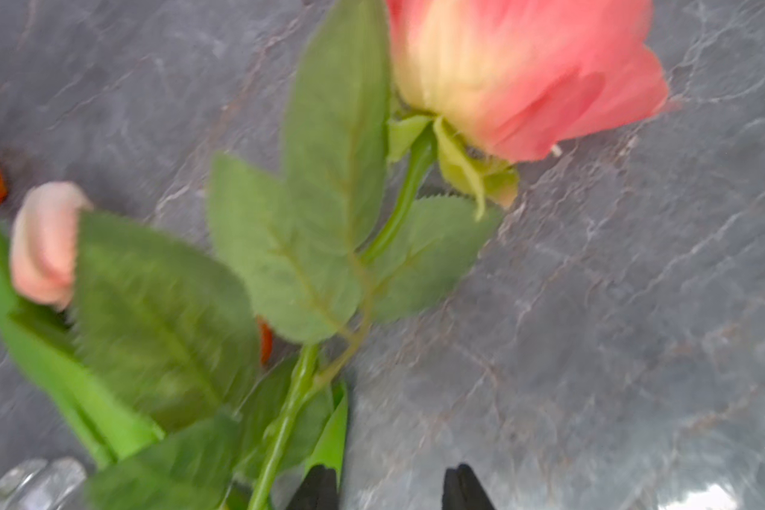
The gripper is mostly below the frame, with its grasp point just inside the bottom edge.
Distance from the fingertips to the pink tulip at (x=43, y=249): 14.2 centimeters.
